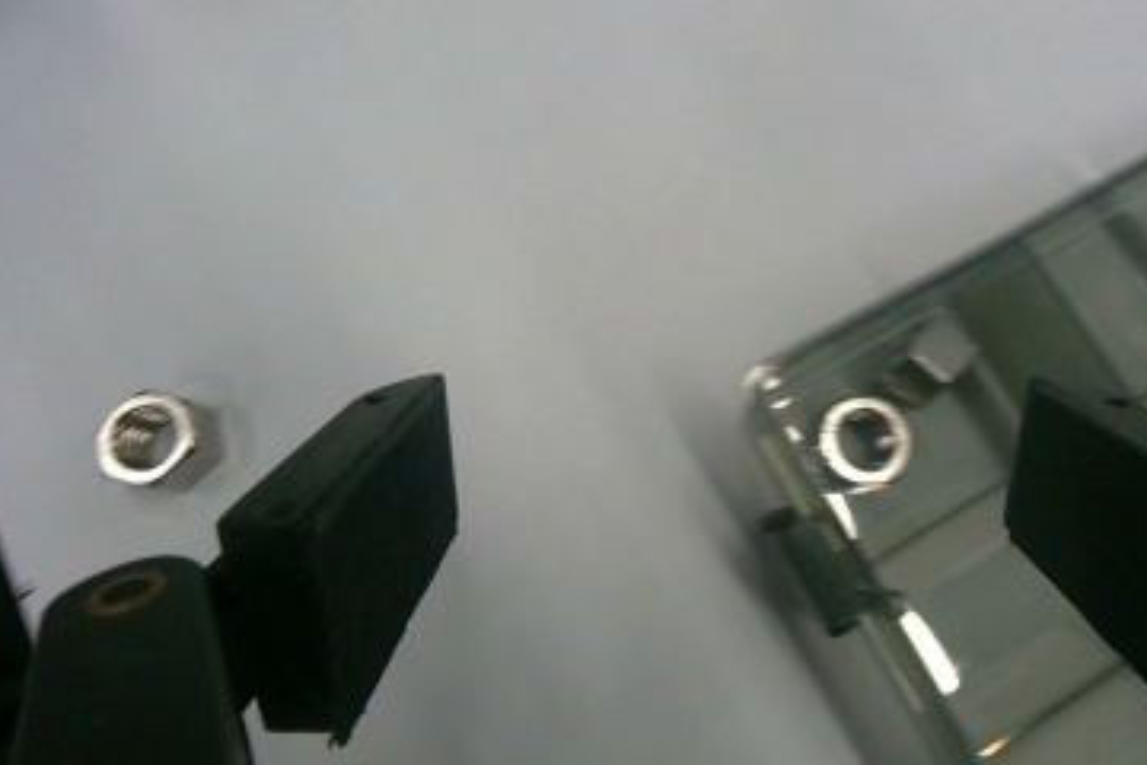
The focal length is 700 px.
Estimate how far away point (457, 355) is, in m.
0.175
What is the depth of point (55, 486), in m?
0.164
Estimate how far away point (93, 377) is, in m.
0.170
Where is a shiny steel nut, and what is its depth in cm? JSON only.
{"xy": [157, 444], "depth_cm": 16.6}
